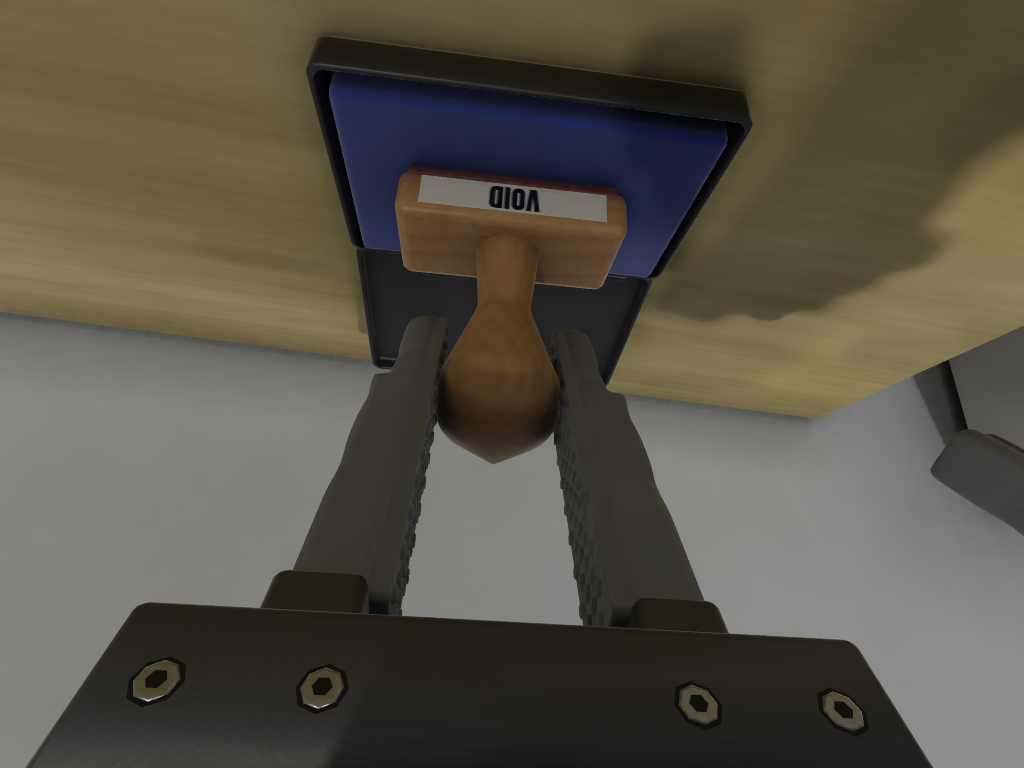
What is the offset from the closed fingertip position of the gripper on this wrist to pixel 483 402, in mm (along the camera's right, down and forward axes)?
(-2, 15, -43)

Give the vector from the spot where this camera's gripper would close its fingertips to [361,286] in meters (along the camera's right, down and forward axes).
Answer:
(-0.054, -0.027, 0.046)

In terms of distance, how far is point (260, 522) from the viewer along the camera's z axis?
267 millimetres

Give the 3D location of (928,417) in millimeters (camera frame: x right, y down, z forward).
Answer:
(283, 23, 376)

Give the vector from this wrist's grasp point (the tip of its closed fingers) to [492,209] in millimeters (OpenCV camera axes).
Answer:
(-1, -35, -24)

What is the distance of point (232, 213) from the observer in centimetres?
19.6

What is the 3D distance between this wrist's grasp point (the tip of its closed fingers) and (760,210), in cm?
9.8

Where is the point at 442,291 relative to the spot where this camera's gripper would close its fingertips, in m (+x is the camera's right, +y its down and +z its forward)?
(-0.023, -0.026, 0.054)

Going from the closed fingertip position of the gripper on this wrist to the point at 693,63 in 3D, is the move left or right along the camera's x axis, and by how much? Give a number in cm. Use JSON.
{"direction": "right", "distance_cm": 4.9}

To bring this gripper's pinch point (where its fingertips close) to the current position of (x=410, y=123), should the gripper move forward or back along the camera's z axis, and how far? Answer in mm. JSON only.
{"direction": "back", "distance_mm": 29}

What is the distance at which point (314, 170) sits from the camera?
175mm

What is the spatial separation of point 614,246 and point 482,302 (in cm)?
4.0

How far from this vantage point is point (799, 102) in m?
0.144

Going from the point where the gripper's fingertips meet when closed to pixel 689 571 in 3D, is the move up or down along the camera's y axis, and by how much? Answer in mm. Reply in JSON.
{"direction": "down", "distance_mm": 40}

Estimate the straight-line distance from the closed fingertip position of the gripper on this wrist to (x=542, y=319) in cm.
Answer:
6.9

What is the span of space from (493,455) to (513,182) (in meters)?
0.075

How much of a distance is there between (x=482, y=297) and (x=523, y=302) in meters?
0.011

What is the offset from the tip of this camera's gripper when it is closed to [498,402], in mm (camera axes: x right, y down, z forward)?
(1, 15, -43)

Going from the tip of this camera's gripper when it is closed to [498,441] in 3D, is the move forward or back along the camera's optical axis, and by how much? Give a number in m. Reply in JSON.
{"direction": "back", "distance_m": 0.039}

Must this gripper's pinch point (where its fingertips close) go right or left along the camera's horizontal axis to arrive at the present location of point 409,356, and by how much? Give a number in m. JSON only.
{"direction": "left", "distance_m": 0.021}
